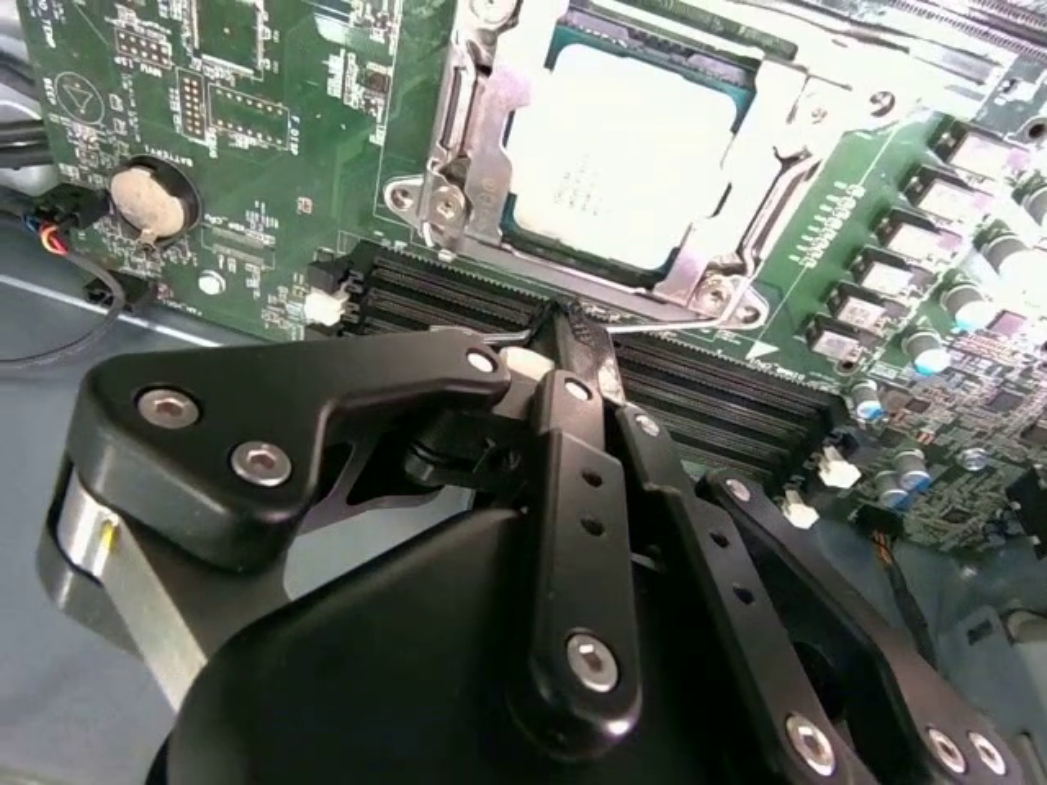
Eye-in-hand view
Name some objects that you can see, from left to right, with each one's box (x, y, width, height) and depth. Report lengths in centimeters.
- green motherboard: [20, 0, 1027, 550], 15.8 cm
- black cable connector: [28, 183, 83, 54], 17.2 cm
- black cable connector: [82, 271, 75, 43], 19.5 cm
- cylindrical capacitor: [198, 270, 28, 26], 19.2 cm
- black RAM slot: [352, 244, 494, 242], 19.1 cm
- cylindrical capacitor: [849, 379, 34, 41], 17.5 cm
- cylindrical capacitor: [874, 471, 34, 38], 19.3 cm
- cylindrical capacitor: [893, 450, 38, 42], 18.7 cm
- cylindrical capacitor: [903, 330, 47, 46], 16.0 cm
- cylindrical capacitor: [942, 283, 58, 49], 15.0 cm
- cylindrical capacitor: [980, 234, 67, 57], 14.2 cm
- cylindrical capacitor: [1021, 185, 26, 44], 13.9 cm

